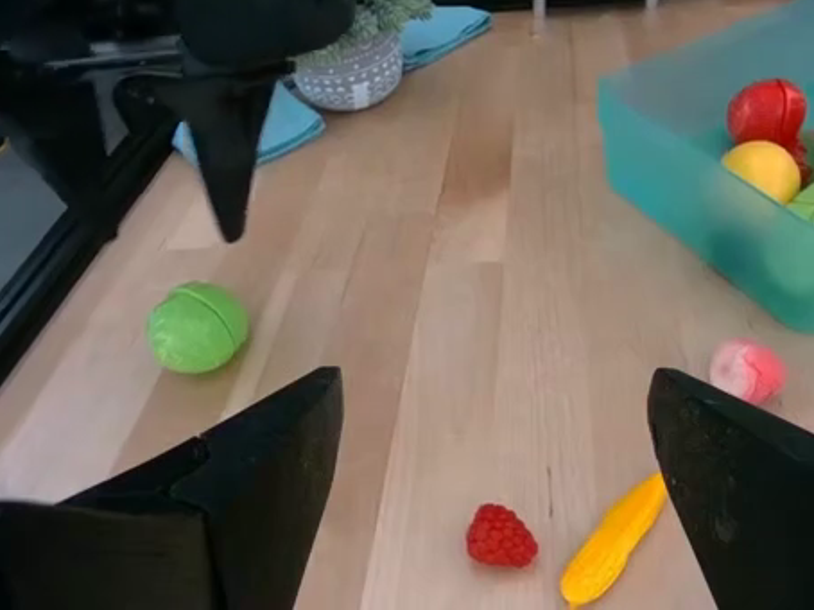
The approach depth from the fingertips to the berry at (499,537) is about 3.1 in.
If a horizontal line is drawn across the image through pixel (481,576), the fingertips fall above it.
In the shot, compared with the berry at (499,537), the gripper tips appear higher.
